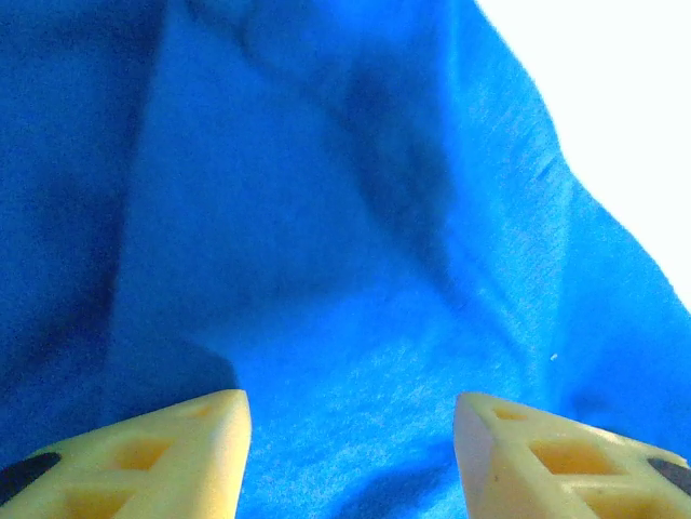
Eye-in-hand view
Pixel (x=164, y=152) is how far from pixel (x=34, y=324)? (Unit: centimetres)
4.2 cm
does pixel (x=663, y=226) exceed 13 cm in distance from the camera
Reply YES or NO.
YES
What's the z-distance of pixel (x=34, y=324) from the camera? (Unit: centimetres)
7.9 cm
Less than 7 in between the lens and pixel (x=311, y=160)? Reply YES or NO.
YES
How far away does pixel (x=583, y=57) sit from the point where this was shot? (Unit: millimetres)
162 mm
